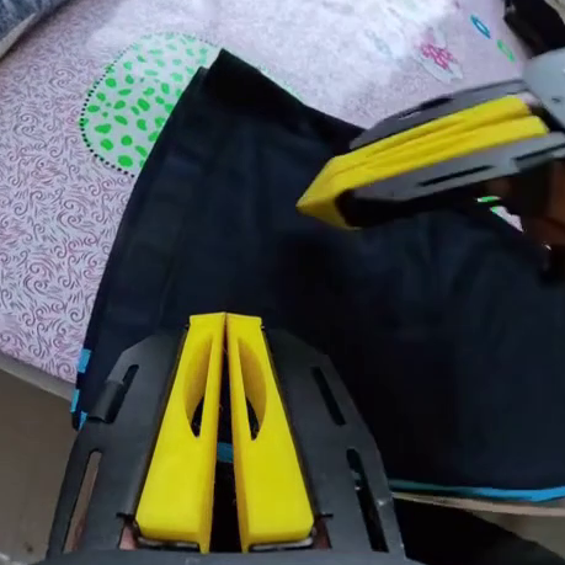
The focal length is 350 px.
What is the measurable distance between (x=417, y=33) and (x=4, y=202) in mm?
513

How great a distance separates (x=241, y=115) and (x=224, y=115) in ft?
0.047

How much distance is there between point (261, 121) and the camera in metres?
0.276

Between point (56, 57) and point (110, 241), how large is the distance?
175 mm

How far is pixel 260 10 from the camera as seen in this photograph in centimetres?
29.9

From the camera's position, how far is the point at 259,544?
5.6 cm

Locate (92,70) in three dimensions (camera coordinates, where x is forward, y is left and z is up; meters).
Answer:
(0.226, 0.145, 0.175)

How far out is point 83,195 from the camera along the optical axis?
0.691 ft

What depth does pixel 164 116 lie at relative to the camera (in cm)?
24.2

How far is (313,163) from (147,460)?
0.262m

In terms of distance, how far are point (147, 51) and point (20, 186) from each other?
155mm

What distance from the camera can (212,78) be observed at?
25.4 centimetres

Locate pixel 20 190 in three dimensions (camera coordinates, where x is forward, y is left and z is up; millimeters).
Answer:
(194, 177, 69)

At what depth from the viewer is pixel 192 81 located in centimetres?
25.2

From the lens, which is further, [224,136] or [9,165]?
[224,136]

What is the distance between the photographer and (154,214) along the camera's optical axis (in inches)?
9.13

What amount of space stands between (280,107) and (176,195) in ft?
0.382

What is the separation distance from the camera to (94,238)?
0.686 feet

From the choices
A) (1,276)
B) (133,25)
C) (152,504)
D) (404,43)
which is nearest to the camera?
(152,504)

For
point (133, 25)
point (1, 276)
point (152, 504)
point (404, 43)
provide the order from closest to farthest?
point (152, 504)
point (1, 276)
point (133, 25)
point (404, 43)

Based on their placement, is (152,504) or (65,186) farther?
(65,186)

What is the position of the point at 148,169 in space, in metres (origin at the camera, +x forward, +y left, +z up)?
(0.229, 0.093, 0.082)

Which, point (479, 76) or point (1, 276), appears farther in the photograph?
point (479, 76)
